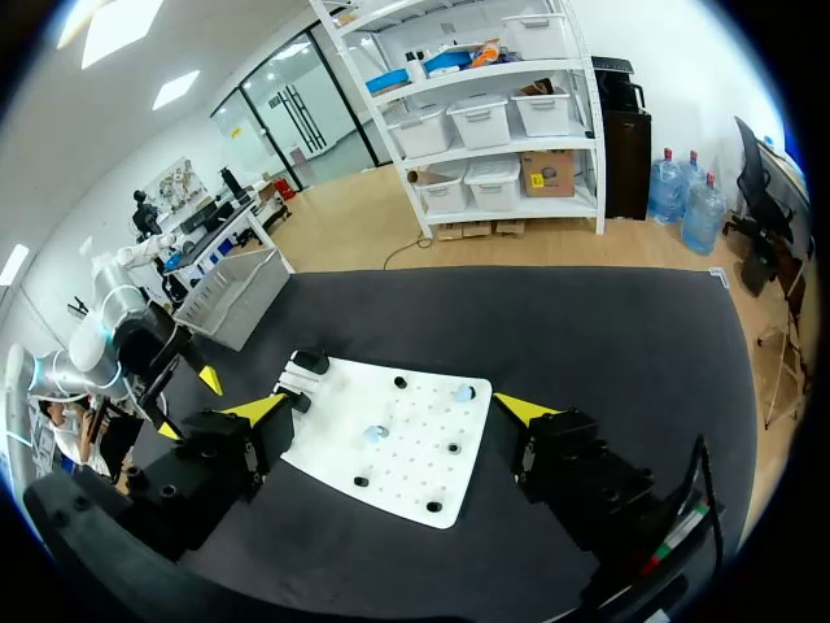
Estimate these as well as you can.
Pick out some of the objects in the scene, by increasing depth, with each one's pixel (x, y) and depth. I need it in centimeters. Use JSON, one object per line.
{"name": "white perforated board", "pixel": [402, 443], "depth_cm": 25.4}
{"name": "gray plastic crate", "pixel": [226, 306], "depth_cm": 65.8}
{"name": "white metal shelf", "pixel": [576, 139], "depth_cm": 96.7}
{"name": "white storage bin", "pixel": [541, 114], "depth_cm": 96.9}
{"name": "white storage bin", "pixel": [480, 120], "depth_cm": 105.5}
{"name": "blue tray", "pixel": [400, 75], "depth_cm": 110.3}
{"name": "white storage bin", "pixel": [426, 130], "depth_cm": 123.1}
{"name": "cardboard box", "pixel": [550, 173], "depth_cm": 126.8}
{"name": "white metal shelf", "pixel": [582, 204], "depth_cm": 127.5}
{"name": "white storage bin", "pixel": [494, 183], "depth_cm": 133.7}
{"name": "cardboard box", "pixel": [516, 227], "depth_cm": 152.1}
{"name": "white storage bin", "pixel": [450, 196], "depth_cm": 156.4}
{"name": "cardboard box", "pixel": [474, 229], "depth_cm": 167.0}
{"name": "cardboard box", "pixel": [450, 231], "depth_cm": 175.7}

